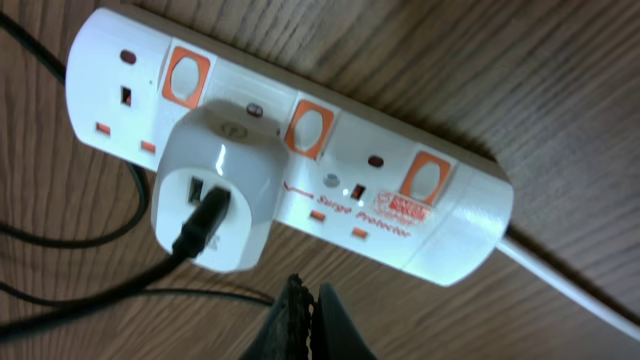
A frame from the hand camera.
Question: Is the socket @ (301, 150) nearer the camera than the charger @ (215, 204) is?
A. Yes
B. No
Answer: B

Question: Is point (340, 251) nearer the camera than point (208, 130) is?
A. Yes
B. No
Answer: B

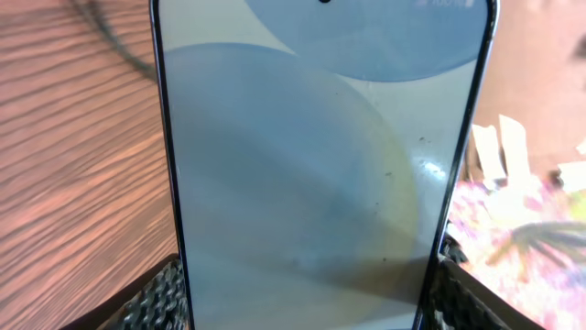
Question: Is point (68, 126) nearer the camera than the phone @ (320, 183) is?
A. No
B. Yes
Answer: A

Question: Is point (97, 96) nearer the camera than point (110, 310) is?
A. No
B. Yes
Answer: A

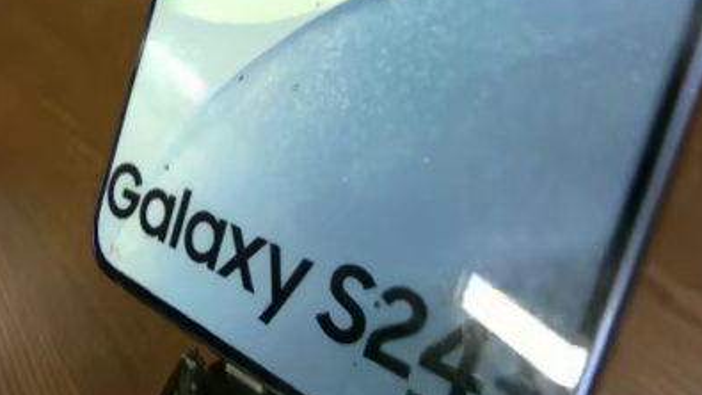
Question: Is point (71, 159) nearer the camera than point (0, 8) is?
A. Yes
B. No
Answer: A

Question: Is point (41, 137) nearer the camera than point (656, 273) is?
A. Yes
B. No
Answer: B

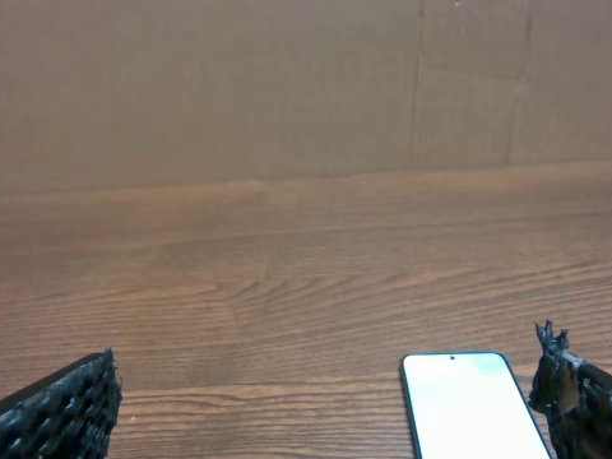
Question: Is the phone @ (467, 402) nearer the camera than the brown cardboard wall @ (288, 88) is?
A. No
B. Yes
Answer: B

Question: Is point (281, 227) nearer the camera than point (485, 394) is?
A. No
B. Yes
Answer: A

